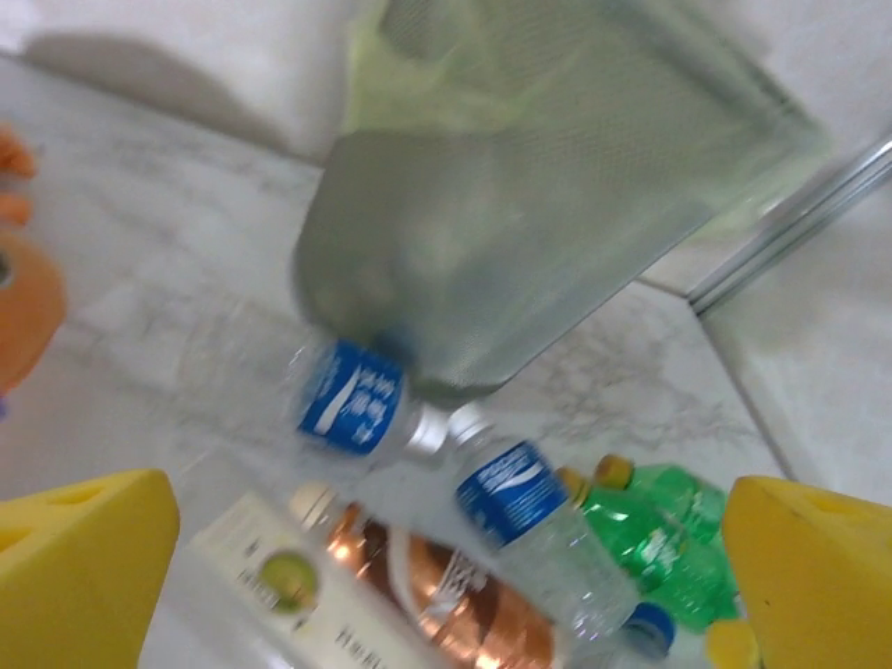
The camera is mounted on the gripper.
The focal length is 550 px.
The span of the Pocari Sweat bottle at (552, 558) from edge to edge is 5.5 centimetres.
The actual length of the Pocari Sweat bottle at (552, 558) is close to 15.7 centimetres.
The scene depth at the orange plush toy at (32, 285) is 24.3 centimetres.
The vector from the orange plush toy at (32, 285) to the Pocari Sweat bottle at (552, 558) has a length of 30.6 centimetres.
Relative to the camera, the Pocari Sweat bottle at (552, 558) sits at a depth of 32.5 centimetres.
